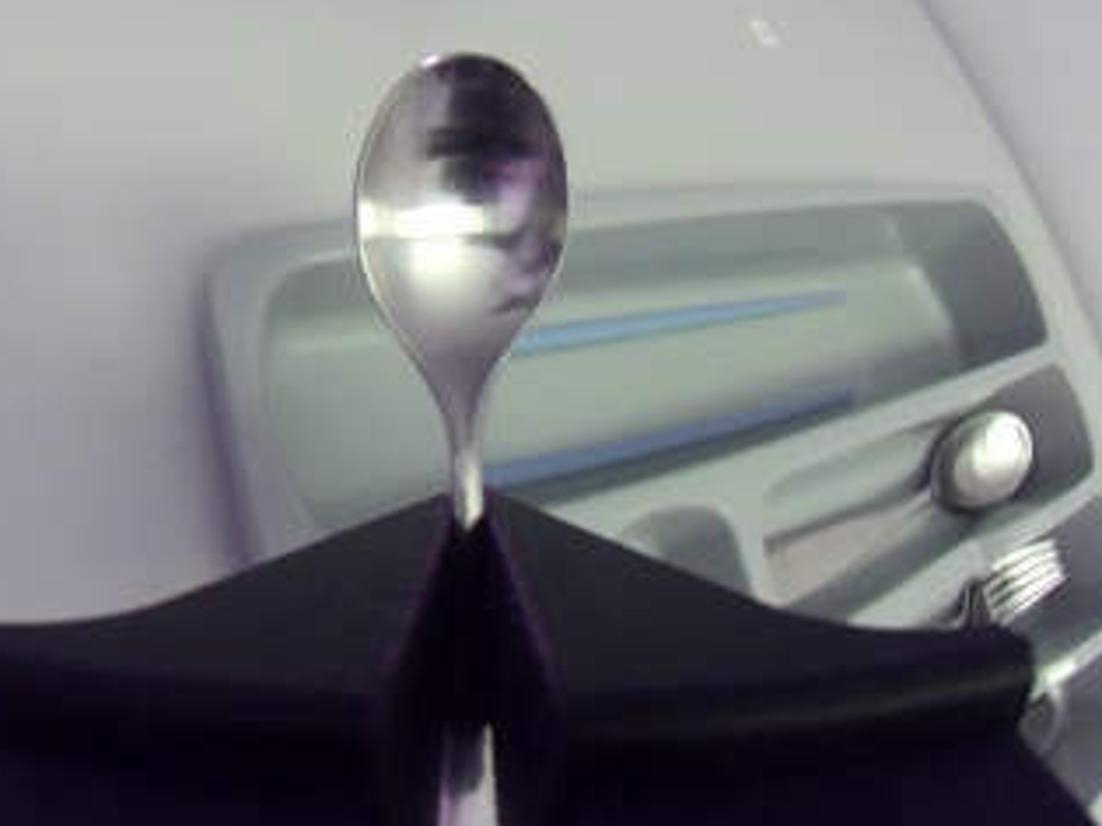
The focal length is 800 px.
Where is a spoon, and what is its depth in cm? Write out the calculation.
Position in the image: (460, 187)
Edge pixels: (372, 290), (547, 290)
Apparent span = 547 - 372 = 175 px
Actual span ≈ 2.5 cm
Depth = focal length · actual span / apparent span = 800 · 2.5 / 175 = 11.4 cm
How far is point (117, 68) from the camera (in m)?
0.237
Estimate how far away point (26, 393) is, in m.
0.184
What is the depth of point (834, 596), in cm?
24.9
